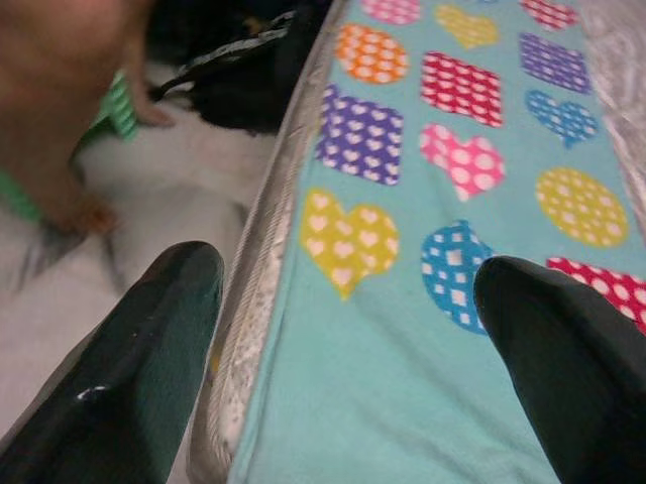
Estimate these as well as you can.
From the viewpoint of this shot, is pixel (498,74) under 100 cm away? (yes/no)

yes

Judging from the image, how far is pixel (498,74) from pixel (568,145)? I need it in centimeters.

17.4 cm

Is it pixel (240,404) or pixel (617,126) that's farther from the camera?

pixel (617,126)

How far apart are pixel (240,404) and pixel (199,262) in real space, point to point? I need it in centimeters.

29.4 cm

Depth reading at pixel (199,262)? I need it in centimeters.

8.9 cm

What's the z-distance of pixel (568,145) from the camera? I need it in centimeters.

64.4 cm

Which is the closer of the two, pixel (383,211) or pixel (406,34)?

pixel (383,211)

